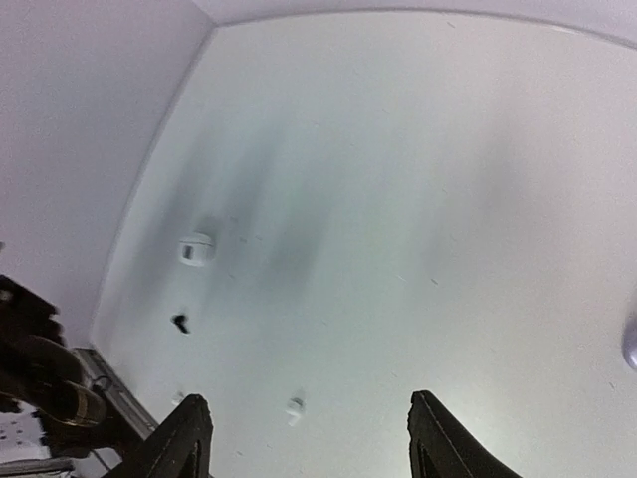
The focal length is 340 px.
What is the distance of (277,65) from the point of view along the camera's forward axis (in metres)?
0.49

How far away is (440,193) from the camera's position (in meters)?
0.33

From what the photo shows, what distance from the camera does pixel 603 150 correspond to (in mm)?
252

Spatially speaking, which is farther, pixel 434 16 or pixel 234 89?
pixel 234 89

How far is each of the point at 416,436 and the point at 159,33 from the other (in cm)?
71.2

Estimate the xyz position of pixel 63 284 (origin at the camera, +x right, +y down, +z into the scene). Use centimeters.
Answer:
(-46.5, 8.4, 52.2)

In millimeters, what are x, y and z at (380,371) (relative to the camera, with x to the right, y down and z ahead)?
(69, 132, 319)

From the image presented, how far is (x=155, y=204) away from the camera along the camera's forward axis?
55.6 cm

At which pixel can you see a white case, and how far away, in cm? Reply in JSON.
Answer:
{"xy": [196, 250], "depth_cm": 44.9}

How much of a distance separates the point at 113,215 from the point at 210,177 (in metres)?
0.24

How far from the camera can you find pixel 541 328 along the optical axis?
25.6cm

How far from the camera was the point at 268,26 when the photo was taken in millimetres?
534

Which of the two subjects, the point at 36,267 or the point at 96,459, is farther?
the point at 96,459

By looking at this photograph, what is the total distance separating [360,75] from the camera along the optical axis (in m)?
0.41

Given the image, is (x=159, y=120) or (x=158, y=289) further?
(x=159, y=120)

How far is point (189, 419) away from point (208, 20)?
0.76 meters

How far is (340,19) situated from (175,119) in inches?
13.87

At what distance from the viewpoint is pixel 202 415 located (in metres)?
0.09
